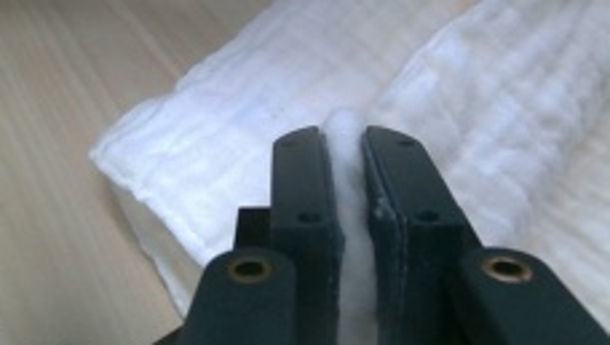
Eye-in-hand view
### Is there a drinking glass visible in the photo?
No, there is no drinking glass visible.

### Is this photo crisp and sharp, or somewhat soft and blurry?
The photo is somewhat soft and blurry.

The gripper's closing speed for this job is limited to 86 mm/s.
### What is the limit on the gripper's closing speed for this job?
The closing speed is limited to 86 mm/s.

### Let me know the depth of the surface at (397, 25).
17.9 centimetres

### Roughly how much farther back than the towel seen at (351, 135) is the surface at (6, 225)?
6.9 centimetres

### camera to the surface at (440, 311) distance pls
7.6 centimetres

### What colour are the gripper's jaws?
The gripper's jaws are black or very dark.

